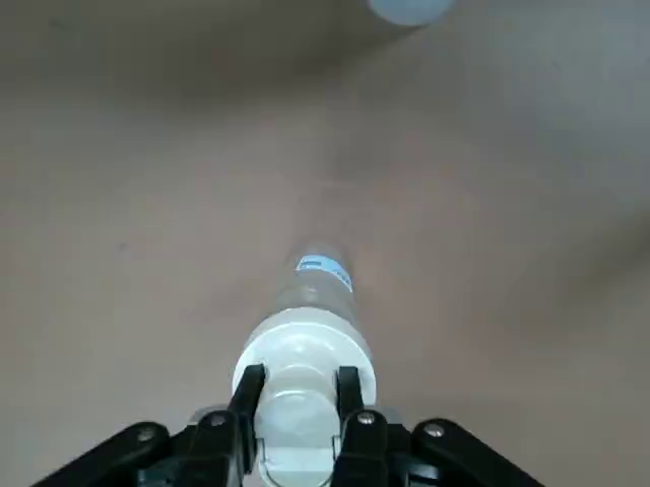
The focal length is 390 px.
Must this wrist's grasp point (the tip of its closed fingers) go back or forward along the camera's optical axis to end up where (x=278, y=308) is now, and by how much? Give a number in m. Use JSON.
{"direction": "forward", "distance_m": 0.025}

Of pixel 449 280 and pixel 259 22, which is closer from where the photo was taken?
pixel 259 22

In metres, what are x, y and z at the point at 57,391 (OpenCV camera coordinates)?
(-0.274, 0.149, 0.397)

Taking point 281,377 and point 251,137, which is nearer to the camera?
point 281,377

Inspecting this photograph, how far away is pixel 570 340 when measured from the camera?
0.400 m

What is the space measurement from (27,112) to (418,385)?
1.502 ft

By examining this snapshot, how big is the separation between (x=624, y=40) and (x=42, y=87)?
534 millimetres

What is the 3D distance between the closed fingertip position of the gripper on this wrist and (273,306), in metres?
0.050

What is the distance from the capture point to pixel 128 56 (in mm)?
353

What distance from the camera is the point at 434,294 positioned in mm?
391

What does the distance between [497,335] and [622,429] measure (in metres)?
0.176

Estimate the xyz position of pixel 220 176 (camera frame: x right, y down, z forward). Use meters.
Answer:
(-0.099, -0.065, 0.370)

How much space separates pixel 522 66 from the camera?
361mm

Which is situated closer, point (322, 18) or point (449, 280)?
point (322, 18)

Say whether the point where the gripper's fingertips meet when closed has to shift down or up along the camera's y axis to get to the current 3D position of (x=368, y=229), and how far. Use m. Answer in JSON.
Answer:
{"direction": "up", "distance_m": 0.070}

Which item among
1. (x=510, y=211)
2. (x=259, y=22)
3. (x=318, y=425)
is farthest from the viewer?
(x=510, y=211)

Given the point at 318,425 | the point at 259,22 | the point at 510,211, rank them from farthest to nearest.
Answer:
the point at 510,211
the point at 259,22
the point at 318,425

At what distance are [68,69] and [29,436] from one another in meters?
0.368

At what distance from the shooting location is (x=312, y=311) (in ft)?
0.549

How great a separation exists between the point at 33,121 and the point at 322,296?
341 mm

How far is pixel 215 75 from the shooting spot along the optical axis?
0.357m

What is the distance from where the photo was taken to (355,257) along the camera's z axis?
38.4cm

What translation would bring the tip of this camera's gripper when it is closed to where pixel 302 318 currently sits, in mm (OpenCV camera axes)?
(-1, -25, 4)

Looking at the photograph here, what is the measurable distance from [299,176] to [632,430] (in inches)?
17.35

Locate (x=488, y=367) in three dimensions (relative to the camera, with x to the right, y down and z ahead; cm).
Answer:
(16.7, 12.6, 40.3)

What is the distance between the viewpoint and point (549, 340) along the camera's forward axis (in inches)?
15.75

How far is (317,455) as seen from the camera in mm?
126
